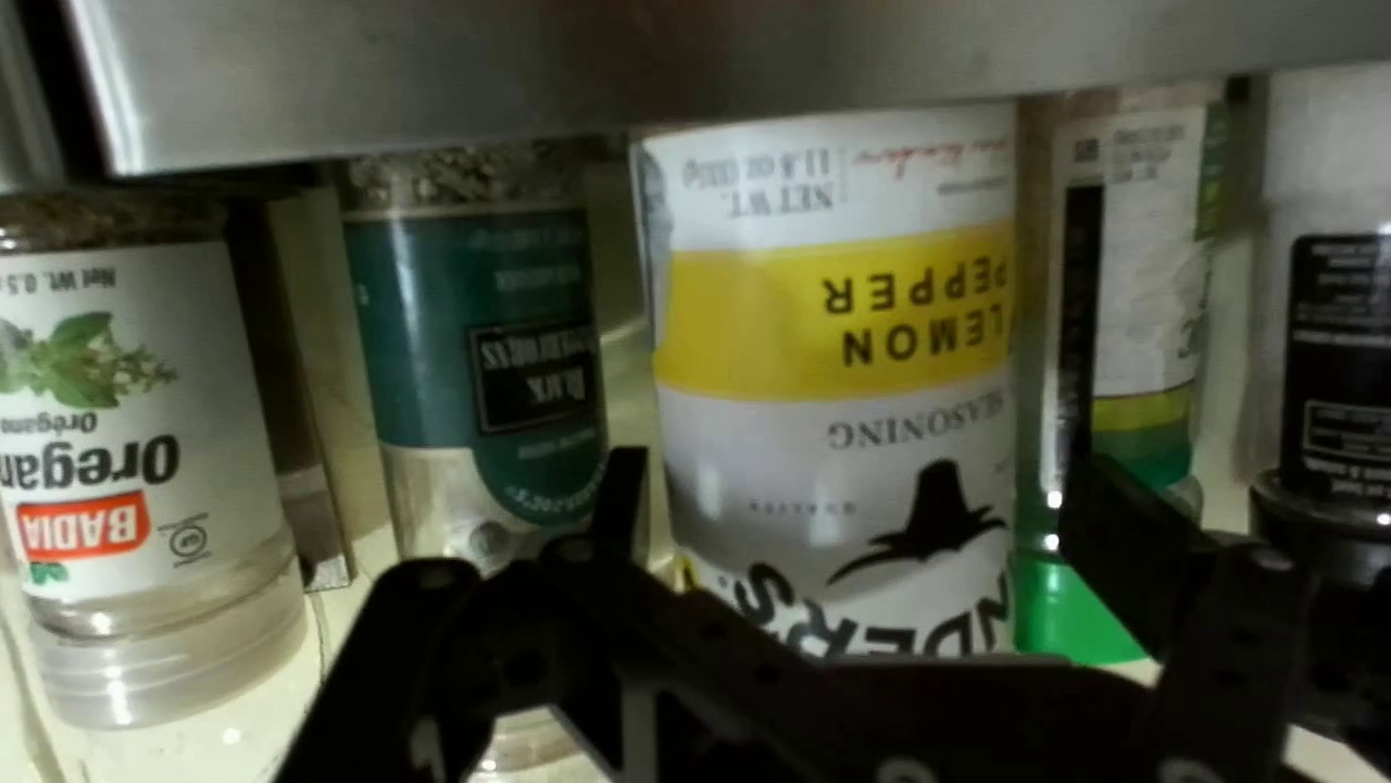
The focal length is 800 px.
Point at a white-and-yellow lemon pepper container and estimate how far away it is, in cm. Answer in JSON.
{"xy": [837, 315], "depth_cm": 11.8}
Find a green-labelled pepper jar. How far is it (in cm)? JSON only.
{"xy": [476, 358], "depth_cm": 13.0}
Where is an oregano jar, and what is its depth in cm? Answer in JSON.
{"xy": [141, 435], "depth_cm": 13.5}
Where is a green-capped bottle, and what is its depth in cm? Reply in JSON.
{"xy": [1141, 358], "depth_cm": 15.7}
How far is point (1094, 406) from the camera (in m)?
0.160
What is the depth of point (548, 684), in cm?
11.8
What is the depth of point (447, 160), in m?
0.121
